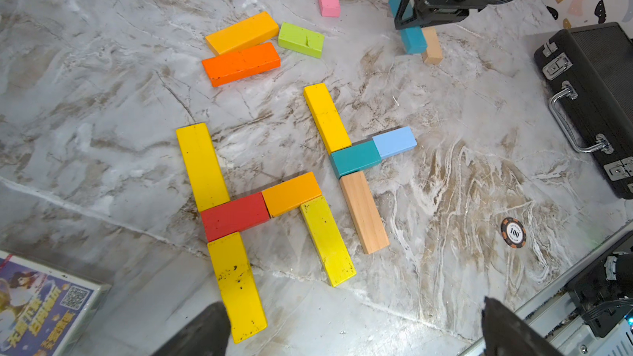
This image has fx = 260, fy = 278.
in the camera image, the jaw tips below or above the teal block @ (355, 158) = below
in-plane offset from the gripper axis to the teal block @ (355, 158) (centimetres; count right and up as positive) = (0.2, -4.5)
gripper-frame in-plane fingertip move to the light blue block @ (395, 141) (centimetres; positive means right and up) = (5.5, -3.6)
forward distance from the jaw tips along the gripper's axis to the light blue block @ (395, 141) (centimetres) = 25.8
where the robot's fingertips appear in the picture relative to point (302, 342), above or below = above
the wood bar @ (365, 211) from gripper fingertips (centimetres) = 20.5
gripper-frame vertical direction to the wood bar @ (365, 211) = down
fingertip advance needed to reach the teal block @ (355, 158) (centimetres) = 22.7
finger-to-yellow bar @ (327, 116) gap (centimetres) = 26.0
